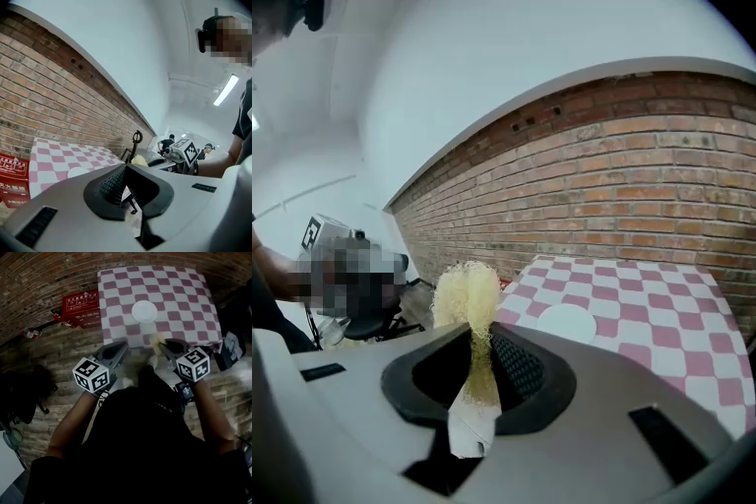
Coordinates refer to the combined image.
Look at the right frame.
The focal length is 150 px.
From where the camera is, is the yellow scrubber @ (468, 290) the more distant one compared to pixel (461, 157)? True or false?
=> False.
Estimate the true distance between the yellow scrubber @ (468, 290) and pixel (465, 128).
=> Approx. 735 mm.
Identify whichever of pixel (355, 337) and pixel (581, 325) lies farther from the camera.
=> Pixel (355, 337).
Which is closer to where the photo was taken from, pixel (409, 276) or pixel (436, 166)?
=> Pixel (436, 166).
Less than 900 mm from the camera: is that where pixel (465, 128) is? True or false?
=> True.
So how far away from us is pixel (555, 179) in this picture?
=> Approx. 589 mm.
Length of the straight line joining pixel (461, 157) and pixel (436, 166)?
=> Approx. 298 mm.
